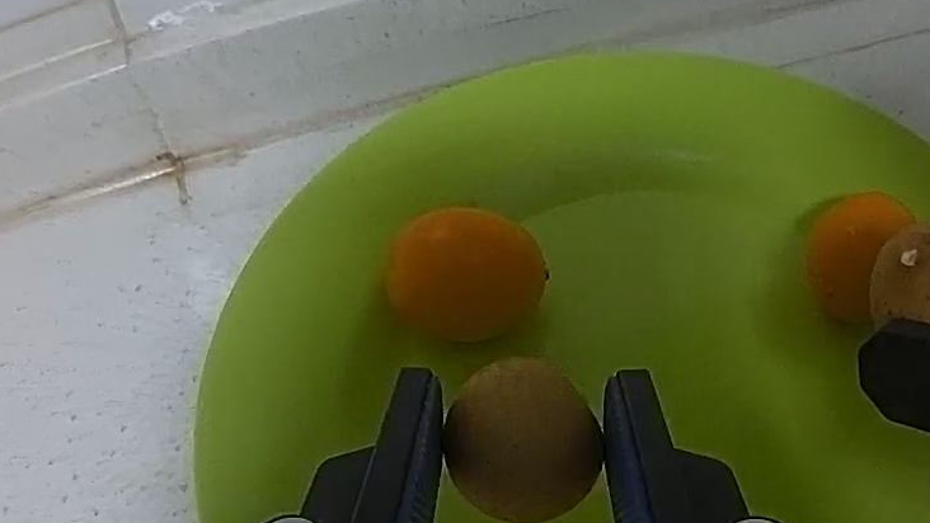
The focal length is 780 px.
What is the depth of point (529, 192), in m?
0.215
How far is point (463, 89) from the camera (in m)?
0.226
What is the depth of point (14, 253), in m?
0.217
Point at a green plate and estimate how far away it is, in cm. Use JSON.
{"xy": [668, 183], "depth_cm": 21.9}
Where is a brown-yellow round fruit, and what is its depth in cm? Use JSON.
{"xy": [520, 429], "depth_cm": 11.1}
